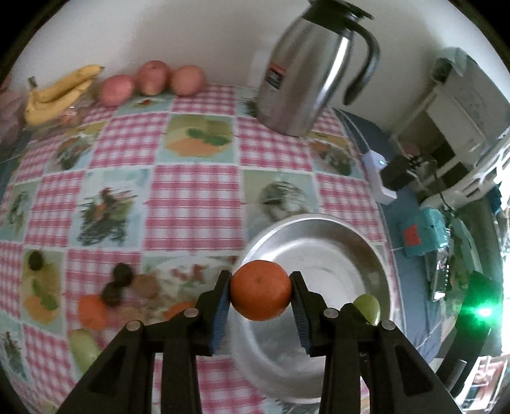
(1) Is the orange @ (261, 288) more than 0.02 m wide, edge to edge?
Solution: yep
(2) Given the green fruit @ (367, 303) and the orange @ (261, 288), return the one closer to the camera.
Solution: the orange
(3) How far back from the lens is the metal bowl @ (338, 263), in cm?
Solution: 25.6 cm
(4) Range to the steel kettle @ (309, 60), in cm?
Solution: 20.4 cm
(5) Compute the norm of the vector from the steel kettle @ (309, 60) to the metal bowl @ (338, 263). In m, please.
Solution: 0.301 m
